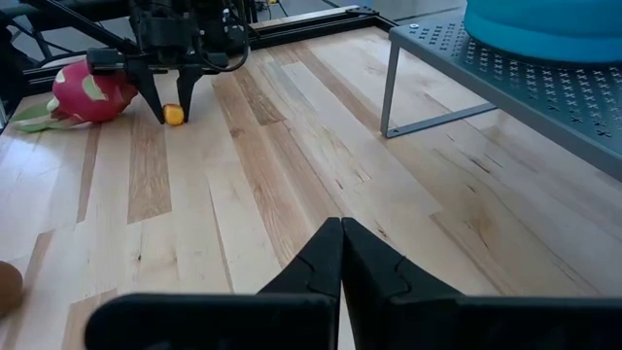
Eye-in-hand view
Question: How do the spot at pixel x=438, y=28 and the spot at pixel x=178, y=33 compare, which is closer to the camera? Answer in JSON.
Answer: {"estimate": "spot at pixel x=438, y=28"}

Question: How do the spot at pixel x=52, y=120 and the spot at pixel x=555, y=187 compare, which is closer to the camera? Answer in JSON.
Answer: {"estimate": "spot at pixel x=555, y=187"}

Question: How do the spot at pixel x=502, y=288 and the spot at pixel x=381, y=286 compare, which is closer to the camera? Answer in JSON.
Answer: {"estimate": "spot at pixel x=381, y=286"}

Question: camera to the spot at pixel x=535, y=232 distance pls
I need it in cm. Answer in JSON.
Answer: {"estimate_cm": 29.5}

Question: Not the pixel distance, the real one: how far is the spot at pixel x=502, y=288 from the spot at pixel x=555, y=187? I need it in cm. Answer in JSON.
Answer: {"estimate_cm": 15.5}

